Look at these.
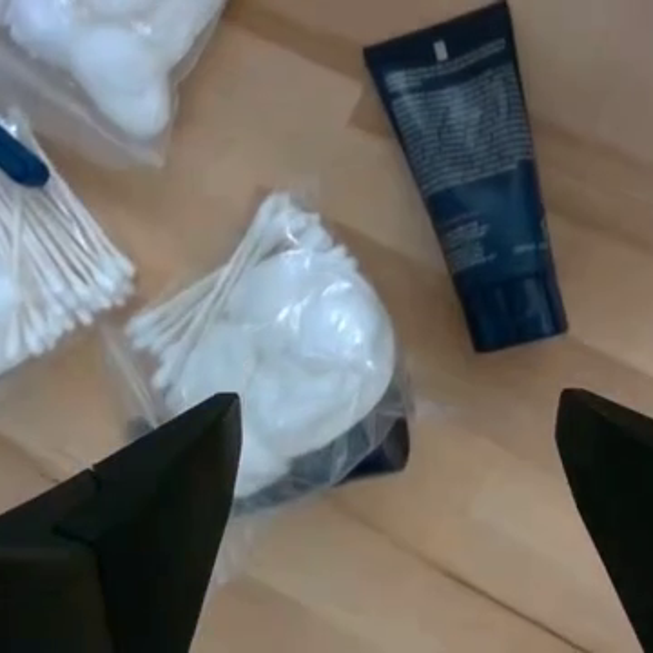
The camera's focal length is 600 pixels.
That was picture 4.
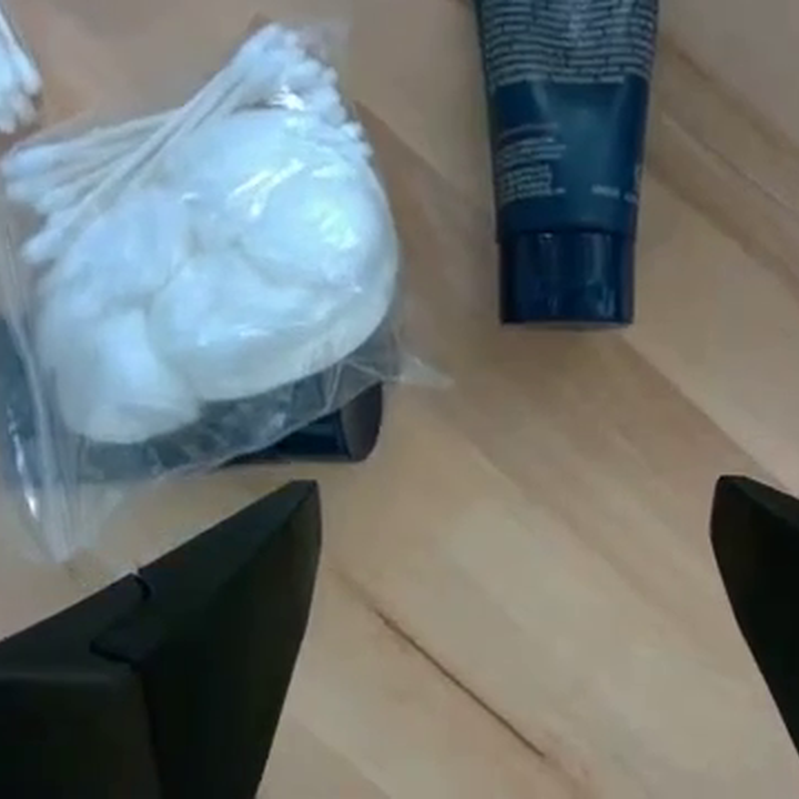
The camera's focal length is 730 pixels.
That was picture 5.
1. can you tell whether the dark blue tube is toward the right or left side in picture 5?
right
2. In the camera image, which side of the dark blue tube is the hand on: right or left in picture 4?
left
